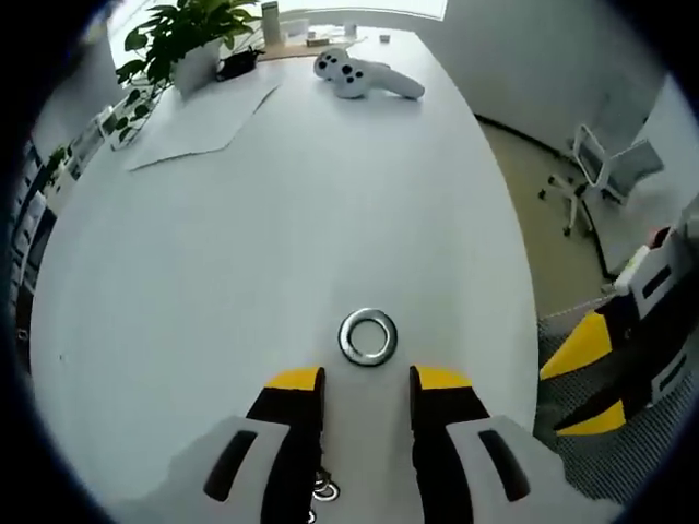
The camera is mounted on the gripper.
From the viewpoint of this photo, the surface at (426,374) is 8.9 centimetres away.
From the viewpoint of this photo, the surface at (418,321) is 14.3 centimetres away.
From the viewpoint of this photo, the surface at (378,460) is 10.4 centimetres away.
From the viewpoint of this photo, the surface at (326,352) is 13.3 centimetres away.
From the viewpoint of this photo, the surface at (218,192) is 18.3 centimetres away.
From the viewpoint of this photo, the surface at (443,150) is 21.8 centimetres away.
